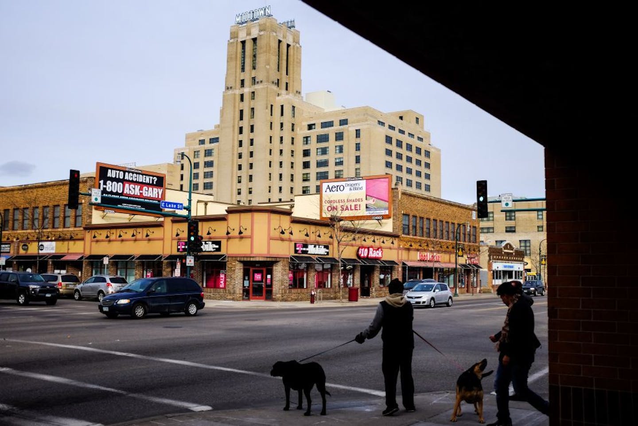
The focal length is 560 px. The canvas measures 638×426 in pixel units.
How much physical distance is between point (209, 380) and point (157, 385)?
956 millimetres

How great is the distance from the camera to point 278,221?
41.8 m

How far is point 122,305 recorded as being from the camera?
73.6 feet

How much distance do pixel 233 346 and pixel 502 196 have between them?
20.4m

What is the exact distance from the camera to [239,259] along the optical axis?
134 feet

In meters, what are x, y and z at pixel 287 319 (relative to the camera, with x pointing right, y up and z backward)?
(-1.33, -4.54, -23.72)

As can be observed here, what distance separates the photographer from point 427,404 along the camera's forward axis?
827cm

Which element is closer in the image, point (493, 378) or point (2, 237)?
point (493, 378)

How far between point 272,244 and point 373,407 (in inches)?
1316

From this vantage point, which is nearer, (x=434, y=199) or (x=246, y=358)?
(x=246, y=358)

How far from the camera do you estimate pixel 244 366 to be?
459 inches

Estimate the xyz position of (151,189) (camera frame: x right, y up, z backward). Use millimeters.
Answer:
(-15273, 2139, -50844)

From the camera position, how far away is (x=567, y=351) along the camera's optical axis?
19.1ft

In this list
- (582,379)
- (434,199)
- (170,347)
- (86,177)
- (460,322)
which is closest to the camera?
(582,379)

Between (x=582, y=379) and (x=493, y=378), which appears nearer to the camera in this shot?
(x=582, y=379)

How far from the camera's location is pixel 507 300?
721cm

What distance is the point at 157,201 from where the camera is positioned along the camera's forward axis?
50688 millimetres

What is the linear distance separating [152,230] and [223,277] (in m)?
9.17

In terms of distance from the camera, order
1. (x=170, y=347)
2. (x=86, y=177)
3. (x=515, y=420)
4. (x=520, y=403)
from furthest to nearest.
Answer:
(x=86, y=177)
(x=170, y=347)
(x=520, y=403)
(x=515, y=420)

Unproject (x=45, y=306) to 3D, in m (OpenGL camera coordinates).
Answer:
(-14.96, -5.11, -30.52)

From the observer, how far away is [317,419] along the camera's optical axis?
7309 mm

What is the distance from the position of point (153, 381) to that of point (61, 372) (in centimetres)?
204

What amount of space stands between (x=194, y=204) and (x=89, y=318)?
31668 millimetres
